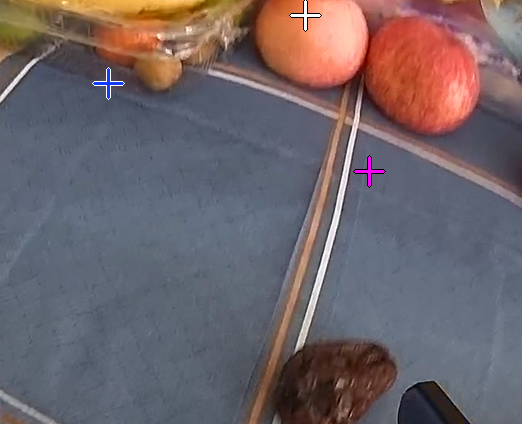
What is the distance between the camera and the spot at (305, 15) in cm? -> 27.3
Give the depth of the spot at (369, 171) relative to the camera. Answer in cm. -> 27.3
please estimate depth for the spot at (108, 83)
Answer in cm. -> 27.0
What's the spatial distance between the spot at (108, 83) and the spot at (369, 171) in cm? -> 16.1
